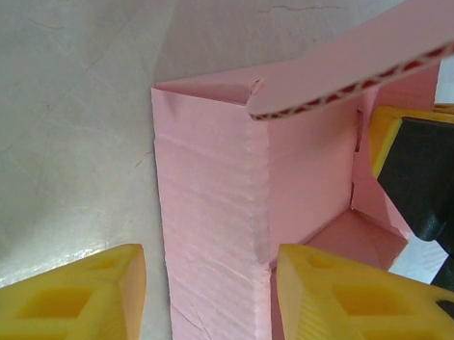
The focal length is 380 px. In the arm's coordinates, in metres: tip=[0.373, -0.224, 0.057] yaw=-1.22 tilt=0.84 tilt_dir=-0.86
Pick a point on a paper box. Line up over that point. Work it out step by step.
Paper box: pixel (256, 175)
Going straight down, the gripper lands at: (124, 220)
Gap right in the image ≈ 0.007 m
Gap up in the image ≈ 0.023 m
Image right, in the arm's axes = (cos(yaw), sin(yaw)) = (cos(-1.22), sin(-1.22)) = (0.344, -0.939)
Image up, in the arm's axes = (-sin(yaw), cos(yaw)) = (0.939, 0.344)
Move = gap right × image right + gap up × image up = 0.007 × (0.344, -0.939) + 0.023 × (0.939, 0.344) = (0.024, 0.001) m
Goal = tip + move = (0.373, -0.224) + (0.024, 0.001) = (0.397, -0.223) m
Distance to move = √(0.024² + 0.001²) = 0.024 m
Already lined up (within 0.02 m)? 0.024 ≥ 0.02, so no
